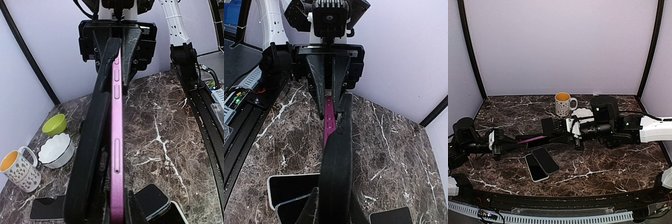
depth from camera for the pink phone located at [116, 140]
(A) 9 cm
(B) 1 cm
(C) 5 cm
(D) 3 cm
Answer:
(A)
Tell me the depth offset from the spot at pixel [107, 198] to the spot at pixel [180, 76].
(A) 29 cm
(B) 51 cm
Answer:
(B)
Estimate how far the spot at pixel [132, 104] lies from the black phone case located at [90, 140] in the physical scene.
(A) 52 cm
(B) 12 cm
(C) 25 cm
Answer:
(A)
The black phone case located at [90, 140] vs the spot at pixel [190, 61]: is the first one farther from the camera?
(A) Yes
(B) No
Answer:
(B)
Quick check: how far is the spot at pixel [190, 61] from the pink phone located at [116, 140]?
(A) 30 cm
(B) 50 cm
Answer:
(B)
